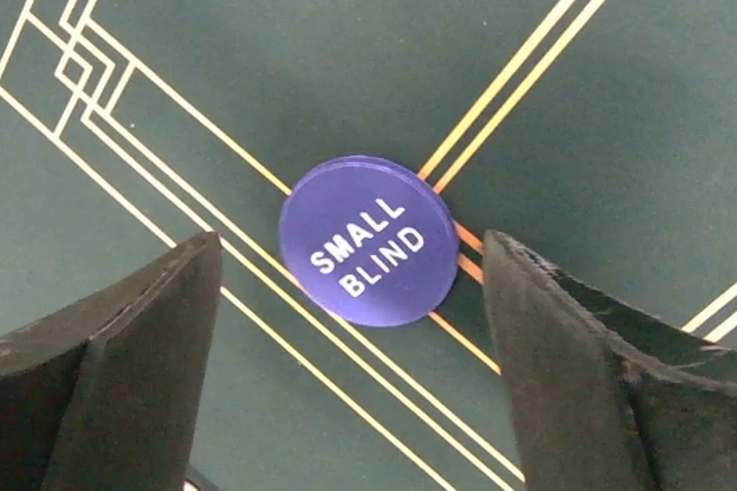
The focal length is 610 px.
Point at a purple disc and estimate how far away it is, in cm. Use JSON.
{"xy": [368, 226], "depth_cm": 15.7}
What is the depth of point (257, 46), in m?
0.159
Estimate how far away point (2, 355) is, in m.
0.074
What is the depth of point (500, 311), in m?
0.133
